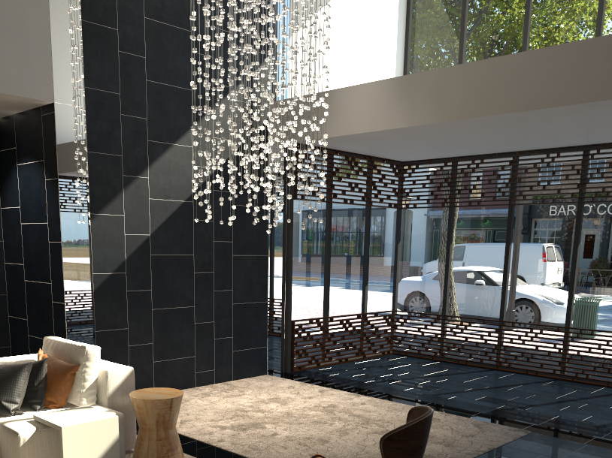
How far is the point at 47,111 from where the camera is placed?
614 centimetres

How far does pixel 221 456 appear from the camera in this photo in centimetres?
469

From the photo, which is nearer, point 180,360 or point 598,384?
point 180,360

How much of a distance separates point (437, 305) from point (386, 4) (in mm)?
4085

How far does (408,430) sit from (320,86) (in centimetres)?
661

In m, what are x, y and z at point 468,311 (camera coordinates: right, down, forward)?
(2.24, 1.13, 8.99)

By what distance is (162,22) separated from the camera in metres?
6.94

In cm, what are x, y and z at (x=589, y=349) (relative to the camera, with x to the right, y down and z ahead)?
(342, 144, 778)

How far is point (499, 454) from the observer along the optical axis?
492 cm

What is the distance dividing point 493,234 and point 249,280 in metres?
3.37

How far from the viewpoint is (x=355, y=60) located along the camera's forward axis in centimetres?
914

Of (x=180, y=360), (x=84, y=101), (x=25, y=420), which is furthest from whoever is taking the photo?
(x=180, y=360)

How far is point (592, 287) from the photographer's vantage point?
791 centimetres

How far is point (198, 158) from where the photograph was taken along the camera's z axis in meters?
7.21

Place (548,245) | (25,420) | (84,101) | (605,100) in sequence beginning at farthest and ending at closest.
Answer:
1. (548,245)
2. (84,101)
3. (605,100)
4. (25,420)

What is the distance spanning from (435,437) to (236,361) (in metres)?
2.95

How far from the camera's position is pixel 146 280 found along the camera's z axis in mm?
6674

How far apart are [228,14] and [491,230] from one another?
169 inches

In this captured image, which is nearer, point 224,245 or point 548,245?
point 224,245

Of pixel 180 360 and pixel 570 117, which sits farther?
pixel 180 360

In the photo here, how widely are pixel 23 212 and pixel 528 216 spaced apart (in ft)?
19.5

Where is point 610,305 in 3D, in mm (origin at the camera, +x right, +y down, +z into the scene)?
(3595, 910, 7744)

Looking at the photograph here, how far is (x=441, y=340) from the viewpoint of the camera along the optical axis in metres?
9.21
